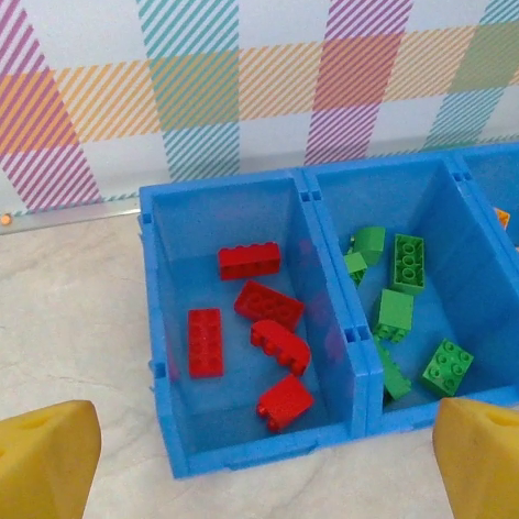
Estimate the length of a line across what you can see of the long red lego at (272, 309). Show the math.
Real size ≈ 6.5 cm
Edges: (240, 294), (298, 321)
Size in the image = √((298 - 240)² + (321 - 294)²) = 64 px
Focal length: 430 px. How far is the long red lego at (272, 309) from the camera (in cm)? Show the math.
Depth = focal length · real size / size in the image = 430 · 6.5 / 64 = 43.7 cm
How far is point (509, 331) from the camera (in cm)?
36.9
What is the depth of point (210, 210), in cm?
41.8
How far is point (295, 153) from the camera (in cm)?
55.6
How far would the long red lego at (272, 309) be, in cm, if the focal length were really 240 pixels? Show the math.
Depth = focal length · real size / size in the image = 240 · 6.5 / 64 = 24.4 cm
